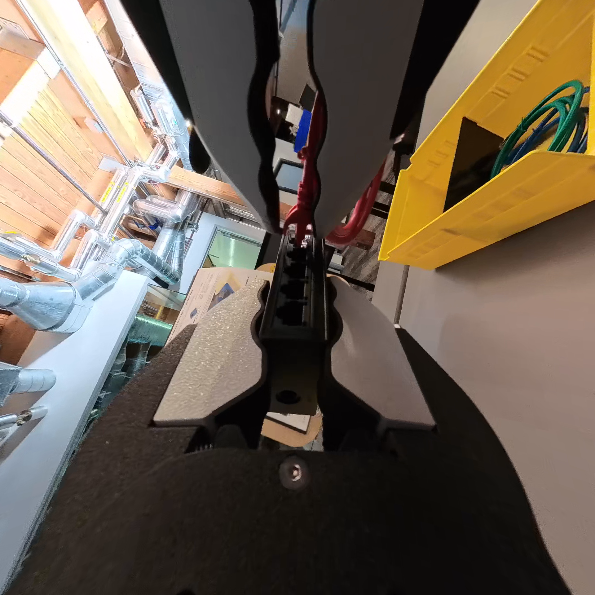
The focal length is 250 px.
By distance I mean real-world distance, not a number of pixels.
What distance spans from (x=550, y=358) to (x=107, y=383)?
4.111 meters

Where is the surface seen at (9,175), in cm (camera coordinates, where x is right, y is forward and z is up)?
(-245.5, 212.8, 103.7)

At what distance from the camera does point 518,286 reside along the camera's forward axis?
298 mm

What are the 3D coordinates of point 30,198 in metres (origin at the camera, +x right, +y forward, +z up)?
(-2.511, 2.351, 0.932)

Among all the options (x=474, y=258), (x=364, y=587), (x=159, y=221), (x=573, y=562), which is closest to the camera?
(x=364, y=587)

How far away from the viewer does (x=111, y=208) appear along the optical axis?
271.0 cm

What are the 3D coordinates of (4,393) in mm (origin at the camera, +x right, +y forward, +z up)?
(-2242, 1908, -735)

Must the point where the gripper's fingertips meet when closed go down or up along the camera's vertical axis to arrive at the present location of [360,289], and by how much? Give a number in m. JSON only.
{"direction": "up", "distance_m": 0.087}

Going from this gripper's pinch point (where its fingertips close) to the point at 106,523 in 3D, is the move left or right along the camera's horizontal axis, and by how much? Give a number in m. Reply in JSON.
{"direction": "left", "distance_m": 0.031}

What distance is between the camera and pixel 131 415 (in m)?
0.062

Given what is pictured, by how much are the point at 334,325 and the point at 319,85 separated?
0.256 feet

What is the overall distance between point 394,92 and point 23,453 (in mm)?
3625

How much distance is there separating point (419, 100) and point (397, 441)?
0.094 metres

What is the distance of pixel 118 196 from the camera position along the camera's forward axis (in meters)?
2.691

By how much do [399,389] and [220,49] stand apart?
4.33 inches

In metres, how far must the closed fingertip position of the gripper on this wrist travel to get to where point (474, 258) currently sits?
0.367

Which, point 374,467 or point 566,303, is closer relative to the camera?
point 374,467

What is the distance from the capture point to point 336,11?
62 millimetres

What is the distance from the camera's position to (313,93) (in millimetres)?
2548

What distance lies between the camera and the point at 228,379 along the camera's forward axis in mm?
72

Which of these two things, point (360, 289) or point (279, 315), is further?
point (360, 289)

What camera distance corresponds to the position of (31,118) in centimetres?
215.6

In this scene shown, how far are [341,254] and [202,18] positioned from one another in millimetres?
4881

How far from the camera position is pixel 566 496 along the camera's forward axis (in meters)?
0.200

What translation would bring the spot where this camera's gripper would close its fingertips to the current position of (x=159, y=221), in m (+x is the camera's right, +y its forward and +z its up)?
(-2.042, 3.559, 1.120)

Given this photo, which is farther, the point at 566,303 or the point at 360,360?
the point at 566,303

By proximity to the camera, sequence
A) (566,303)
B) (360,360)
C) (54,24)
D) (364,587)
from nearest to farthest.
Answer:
(364,587) → (360,360) → (566,303) → (54,24)
